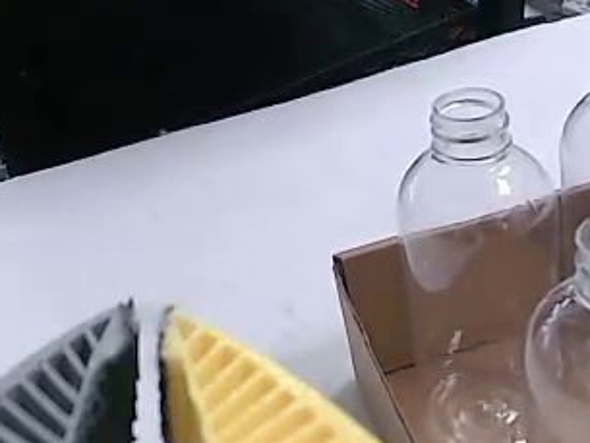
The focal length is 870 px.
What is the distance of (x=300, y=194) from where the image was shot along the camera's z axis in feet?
1.447

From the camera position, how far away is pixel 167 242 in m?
0.428

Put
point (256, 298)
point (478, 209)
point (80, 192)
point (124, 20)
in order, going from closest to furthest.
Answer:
point (478, 209) < point (256, 298) < point (80, 192) < point (124, 20)

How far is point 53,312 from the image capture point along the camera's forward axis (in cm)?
39.9

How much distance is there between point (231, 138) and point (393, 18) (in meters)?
0.315

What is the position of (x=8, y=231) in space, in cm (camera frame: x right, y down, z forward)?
(-15.7, 0.6, 46.8)

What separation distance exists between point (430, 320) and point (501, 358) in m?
0.027

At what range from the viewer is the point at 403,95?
50.0cm

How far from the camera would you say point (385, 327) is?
1.027 feet

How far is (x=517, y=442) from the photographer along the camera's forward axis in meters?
0.285

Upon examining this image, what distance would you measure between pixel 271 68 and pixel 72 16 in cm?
18.5

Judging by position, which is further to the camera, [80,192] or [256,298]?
[80,192]

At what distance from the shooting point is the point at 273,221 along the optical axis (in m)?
0.426

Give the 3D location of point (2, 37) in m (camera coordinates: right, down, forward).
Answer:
(-0.234, -0.147, 0.672)

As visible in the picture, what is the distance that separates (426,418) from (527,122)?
0.661 feet

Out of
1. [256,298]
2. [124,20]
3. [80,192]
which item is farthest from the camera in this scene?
[124,20]

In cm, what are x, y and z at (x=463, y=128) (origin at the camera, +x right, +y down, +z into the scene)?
(4.4, -2.5, 23.4)

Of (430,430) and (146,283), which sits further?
(146,283)

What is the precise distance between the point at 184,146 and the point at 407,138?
0.131 metres

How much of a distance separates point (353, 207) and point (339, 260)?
0.436 feet

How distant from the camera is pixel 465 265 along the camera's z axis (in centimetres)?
25.2

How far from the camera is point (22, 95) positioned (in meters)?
0.718
